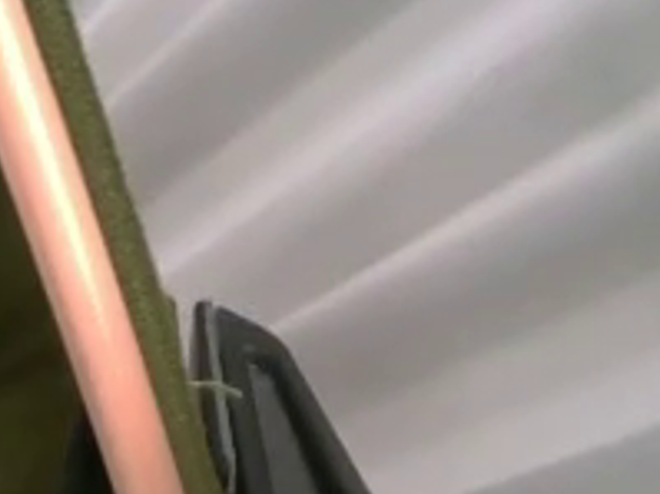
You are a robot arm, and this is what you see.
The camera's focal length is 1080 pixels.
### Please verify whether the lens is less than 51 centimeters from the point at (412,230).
No

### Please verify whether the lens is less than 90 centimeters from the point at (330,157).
No

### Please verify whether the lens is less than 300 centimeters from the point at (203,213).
Yes

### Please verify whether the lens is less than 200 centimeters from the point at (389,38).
Yes

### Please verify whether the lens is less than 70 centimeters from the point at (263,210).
No

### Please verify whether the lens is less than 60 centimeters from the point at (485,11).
No

